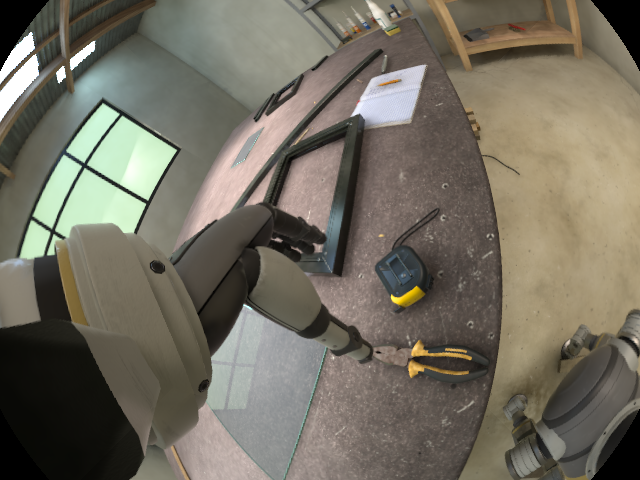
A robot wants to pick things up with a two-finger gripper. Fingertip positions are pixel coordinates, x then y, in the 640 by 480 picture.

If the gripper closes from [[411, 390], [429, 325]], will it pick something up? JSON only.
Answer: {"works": true}

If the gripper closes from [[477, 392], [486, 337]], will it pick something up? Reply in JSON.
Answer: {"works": false, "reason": "off_balance"}

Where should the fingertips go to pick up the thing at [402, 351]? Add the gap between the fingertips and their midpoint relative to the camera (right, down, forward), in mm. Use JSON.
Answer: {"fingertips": [[422, 384], [433, 334]], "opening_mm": 62, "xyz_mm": [124, 137, 202]}

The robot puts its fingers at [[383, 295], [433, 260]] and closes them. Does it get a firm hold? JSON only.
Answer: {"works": true}

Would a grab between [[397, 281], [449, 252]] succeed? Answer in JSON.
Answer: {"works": false, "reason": "finger_hits_object"}

